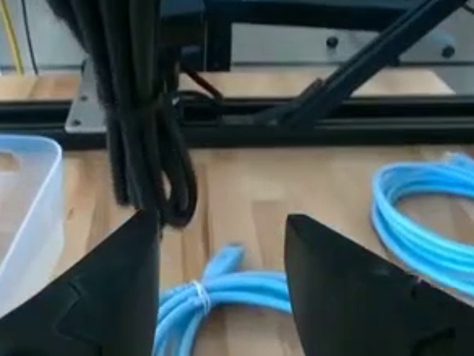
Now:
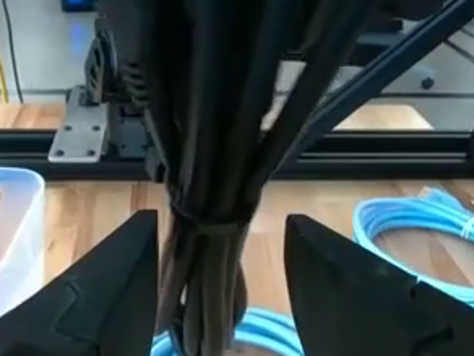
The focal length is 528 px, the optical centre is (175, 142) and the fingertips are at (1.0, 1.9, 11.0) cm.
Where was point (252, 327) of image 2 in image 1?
[269, 290]
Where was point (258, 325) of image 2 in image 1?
[276, 288]
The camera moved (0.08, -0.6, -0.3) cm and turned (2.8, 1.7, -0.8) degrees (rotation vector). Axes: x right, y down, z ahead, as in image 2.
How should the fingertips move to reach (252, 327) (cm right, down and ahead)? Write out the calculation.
In image 1: (269, 290)
Lens distortion: small
Corrected for the turn = (269, 290) rotated by (-2.8, -1.7, 0.8) degrees = (252, 319)
Disparity in y = 319 - 327 = -8 px, too small to triangulate
Depth ~ 34.0 cm
Right of the camera = (x - centre x) * depth / focal length = (252 - 175) * 34.0 / 528 = 5.0 cm
Down from the camera = (y - centre y) * depth / focal length = (327 - 142) * 34.0 / 528 = 11.9 cm
Offset = (right, down, depth) - fingertips = (5.0, 11.9, 34.0) - (1.0, 1.9, 11.0) = (4.0, 10.0, 23.0) cm
If I closed now, would that point be between the fingertips? no
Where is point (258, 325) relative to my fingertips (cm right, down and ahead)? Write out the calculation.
In image 1: (276, 288)
Lens distortion: small
Corrected for the turn = (276, 288) rotated by (-2.8, -1.7, 0.8) degrees = (259, 317)
Disparity in y = 317 - 325 = -8 px, too small to triangulate
Depth ~ 33.9 cm
Right of the camera = (x - centre x) * depth / focal length = (258 - 175) * 33.9 / 528 = 5.3 cm
Down from the camera = (y - centre y) * depth / focal length = (325 - 142) * 33.9 / 528 = 11.7 cm
Offset = (right, down, depth) - fingertips = (5.3, 11.7, 33.9) - (1.0, 1.9, 11.0) = (4.3, 9.8, 22.9) cm
If I closed now, would that point be between the fingertips? no
